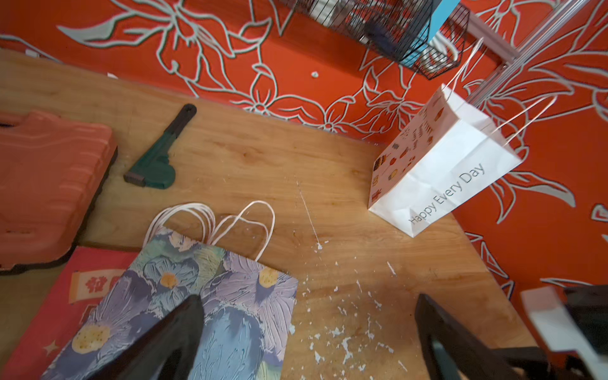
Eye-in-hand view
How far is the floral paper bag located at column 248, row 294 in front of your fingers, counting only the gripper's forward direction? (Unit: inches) 5.1 inches.
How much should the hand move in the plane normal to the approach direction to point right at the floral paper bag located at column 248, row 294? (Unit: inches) Left: 3.1 inches and down: 6.5 inches.
